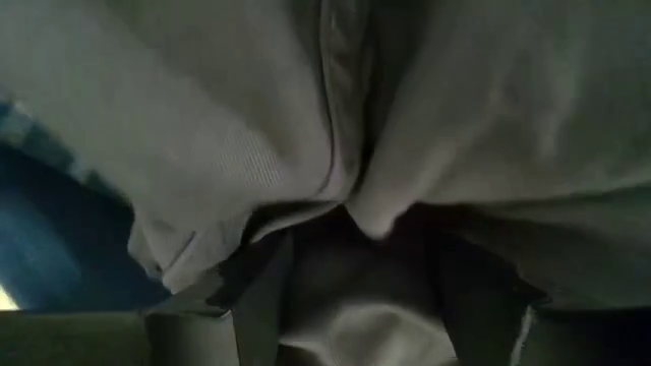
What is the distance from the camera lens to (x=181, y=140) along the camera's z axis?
0.079 metres

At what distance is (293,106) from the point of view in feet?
0.252

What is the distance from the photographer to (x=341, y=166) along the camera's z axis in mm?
82

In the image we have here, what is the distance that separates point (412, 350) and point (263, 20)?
0.100 metres

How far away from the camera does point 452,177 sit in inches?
3.28

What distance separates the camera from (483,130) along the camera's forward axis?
7.8 centimetres

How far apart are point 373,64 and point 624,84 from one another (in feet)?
0.185

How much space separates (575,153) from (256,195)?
0.258 feet

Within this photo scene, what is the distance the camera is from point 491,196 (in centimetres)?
8.6

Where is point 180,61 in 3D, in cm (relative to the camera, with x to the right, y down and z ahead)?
(-3.4, -2.8, 7.5)

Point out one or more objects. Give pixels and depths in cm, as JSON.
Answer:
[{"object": "dark grey garment", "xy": [355, 153], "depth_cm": 8.5}]

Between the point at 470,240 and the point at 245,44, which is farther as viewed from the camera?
the point at 470,240

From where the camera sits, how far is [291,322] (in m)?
0.094

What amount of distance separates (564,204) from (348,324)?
69 mm

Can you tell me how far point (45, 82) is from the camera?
0.079 m

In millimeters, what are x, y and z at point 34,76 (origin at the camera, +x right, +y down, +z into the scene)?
(-71, -26, 79)
